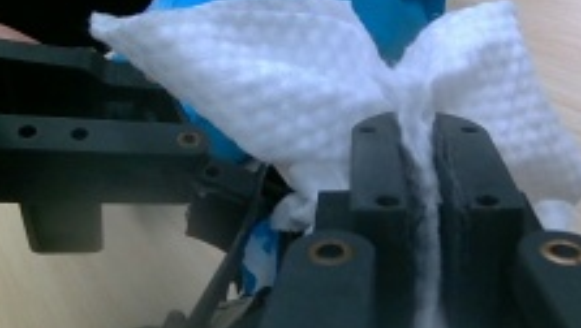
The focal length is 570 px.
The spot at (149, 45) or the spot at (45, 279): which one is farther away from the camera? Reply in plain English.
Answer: Of the spot at (149, 45) and the spot at (45, 279), the more remote from the camera is the spot at (45, 279).
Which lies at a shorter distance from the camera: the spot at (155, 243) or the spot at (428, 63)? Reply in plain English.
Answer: Looking at the spot at (155, 243) and the spot at (428, 63), what sits nearer the lens is the spot at (428, 63).
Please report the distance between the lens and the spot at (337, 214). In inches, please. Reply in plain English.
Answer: The z-distance from the camera to the spot at (337, 214) is 3.1 inches.
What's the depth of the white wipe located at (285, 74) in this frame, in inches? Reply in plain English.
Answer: The picture puts the white wipe located at (285, 74) at a depth of 3.9 inches.
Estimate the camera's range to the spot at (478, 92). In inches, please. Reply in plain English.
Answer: In this image, the depth of the spot at (478, 92) is roughly 3.7 inches.
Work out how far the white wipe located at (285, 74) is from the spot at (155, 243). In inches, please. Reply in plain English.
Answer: The white wipe located at (285, 74) and the spot at (155, 243) sit about 9.6 inches from each other.
